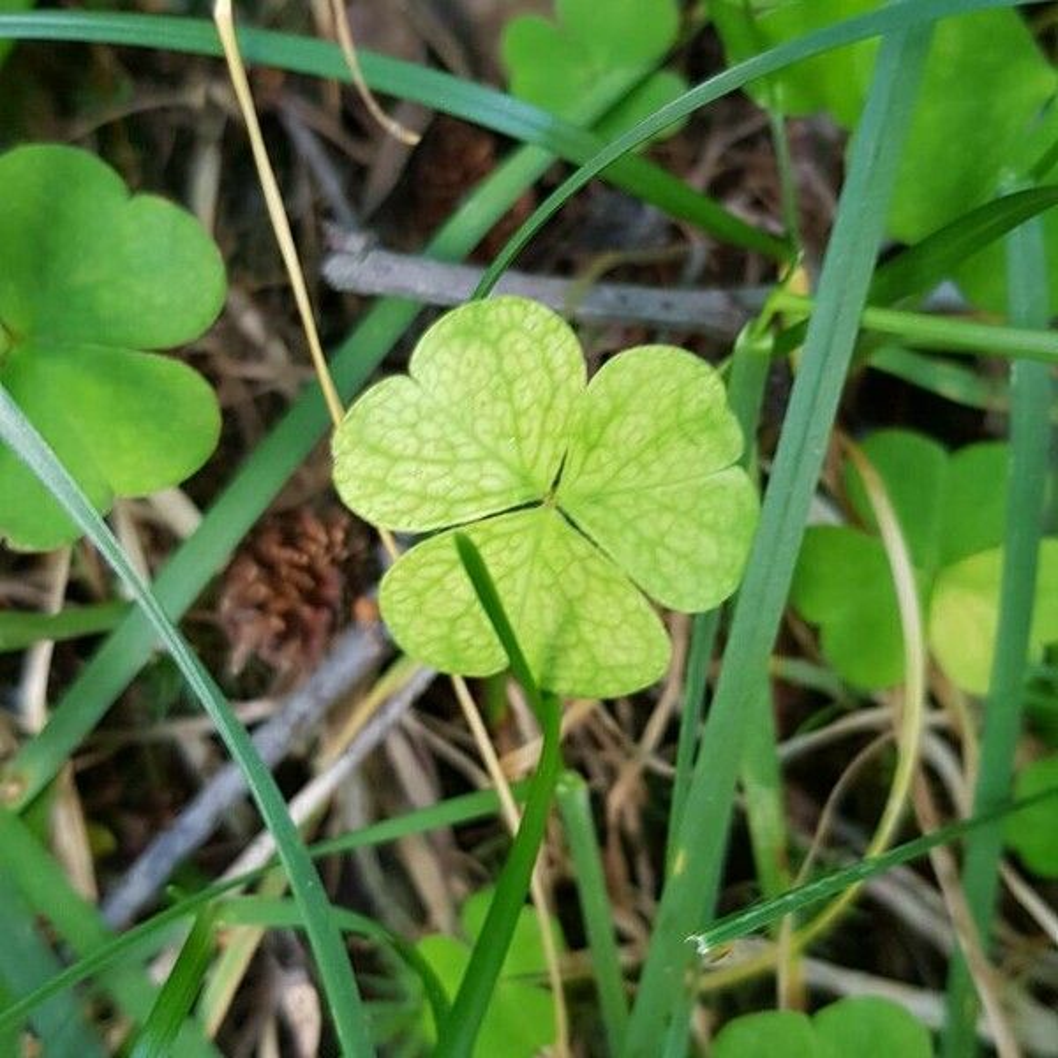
* **the brown pine cone @ (295, 588) width estimate:** 1 centimeter.
* **the brown pine cone @ (295, 588) → the wood sorrel leaf @ (573, 485) length:** 3 centimeters.
* **true width of the wood sorrel leaf @ (573, 485):** 3 centimeters.
